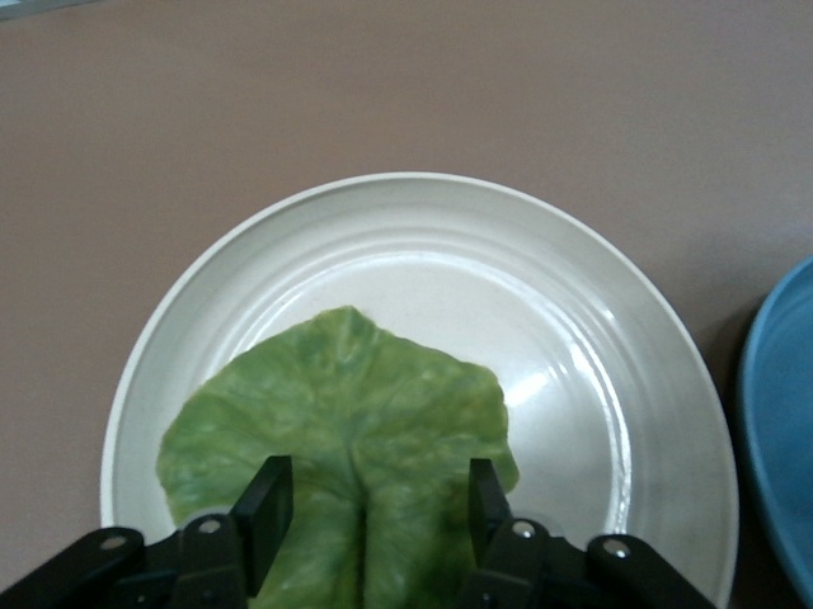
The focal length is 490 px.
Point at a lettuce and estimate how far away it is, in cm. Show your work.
Position in the image: (379, 418)
Opposite edges: (191, 397), (468, 537)
Apparent span = √((468 − 191)² + (537 − 397)²) = 310 px
Physical span ≈ 9.6 cm
Distance from the camera = focal length × physical span ÷ apparent span = 490 × 9.6 ÷ 310 = 15.2 cm
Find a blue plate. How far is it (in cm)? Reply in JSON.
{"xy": [778, 358], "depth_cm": 19.6}
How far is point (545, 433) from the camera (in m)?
0.177
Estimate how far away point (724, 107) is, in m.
0.271
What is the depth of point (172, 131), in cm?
23.0
